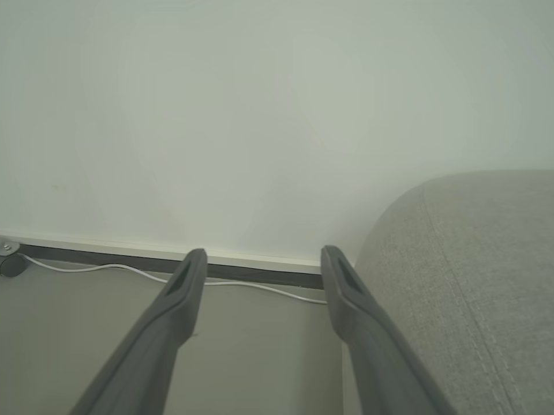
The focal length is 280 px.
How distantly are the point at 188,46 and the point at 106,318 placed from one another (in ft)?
1.69

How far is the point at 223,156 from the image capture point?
0.47 meters

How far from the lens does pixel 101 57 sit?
0.40 metres

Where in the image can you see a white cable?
[115,266]

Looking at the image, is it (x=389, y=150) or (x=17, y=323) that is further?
(x=17, y=323)

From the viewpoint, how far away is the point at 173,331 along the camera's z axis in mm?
75

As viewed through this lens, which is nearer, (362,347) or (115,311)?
(362,347)

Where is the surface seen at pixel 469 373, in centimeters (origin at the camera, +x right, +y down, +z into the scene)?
(9.5, 8.2, 13.8)

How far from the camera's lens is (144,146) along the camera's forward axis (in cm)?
47.3

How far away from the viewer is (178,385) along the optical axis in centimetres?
43.1

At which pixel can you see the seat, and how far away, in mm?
(513, 277), 162 mm

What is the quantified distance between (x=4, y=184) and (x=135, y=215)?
300mm

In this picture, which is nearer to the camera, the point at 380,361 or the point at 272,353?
the point at 380,361

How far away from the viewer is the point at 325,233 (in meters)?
0.53

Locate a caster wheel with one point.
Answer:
(8, 265)

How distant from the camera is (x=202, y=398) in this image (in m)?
0.42

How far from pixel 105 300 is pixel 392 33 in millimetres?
682

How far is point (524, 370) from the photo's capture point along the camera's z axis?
12.3 cm

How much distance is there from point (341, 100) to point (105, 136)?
382mm

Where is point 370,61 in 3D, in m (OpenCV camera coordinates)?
(0.113, -0.178, 0.365)
